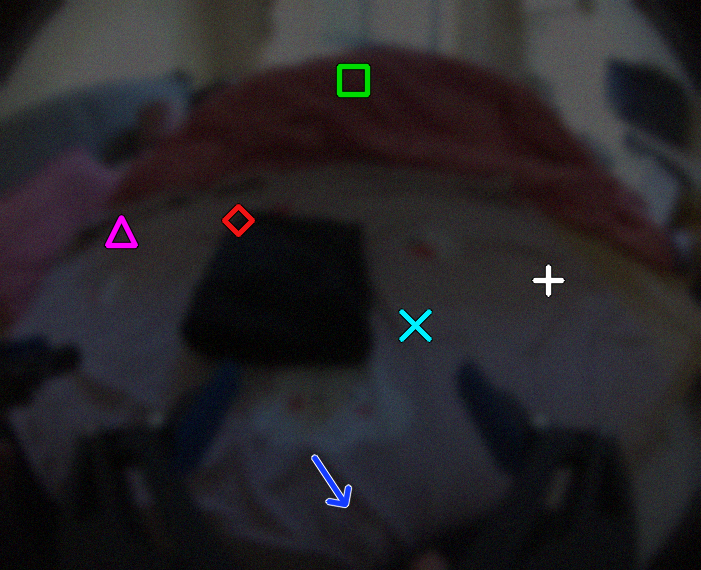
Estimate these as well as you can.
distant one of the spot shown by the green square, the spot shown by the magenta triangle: spot shown by the green square
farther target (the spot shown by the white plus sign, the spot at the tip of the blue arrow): spot shown by the white plus sign
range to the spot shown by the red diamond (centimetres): 39
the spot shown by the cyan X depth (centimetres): 29
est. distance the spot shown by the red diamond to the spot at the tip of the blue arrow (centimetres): 39
